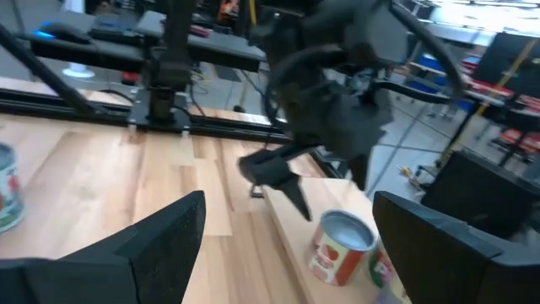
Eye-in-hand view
Is the gripper going to be short of the can near (343, 240) even after moving 20 cm in the direction it points? True or false? False.
Teleop check: in the wrist view, should I jog up or down to line up with the can near (343, 240), and how far? Reply in plain English. Aligning the fingers with the can near (343, 240), as seen in the wrist camera, takes a vertical move of 13.5 cm down.
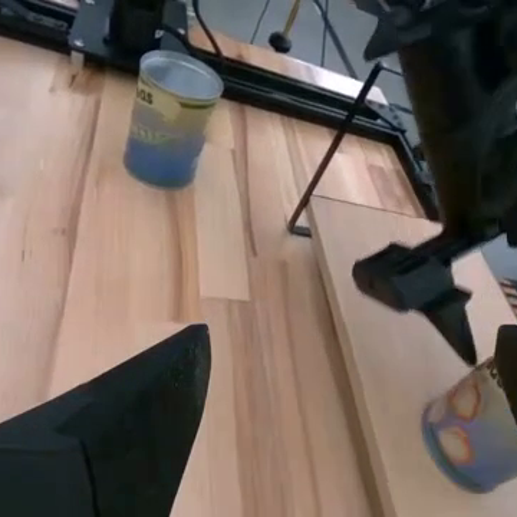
Is the gripper going to be short of the can near (178, 92) even after moving 10 cm in the direction it points? True or false? True.
Teleop check: in the wrist view, should I jog up or down to line up with the can near (178, 92), and how far? Reply in plain English. Aligning the fingers with the can near (178, 92), as seen in the wrist camera, takes a vertical move of 5.1 cm up.
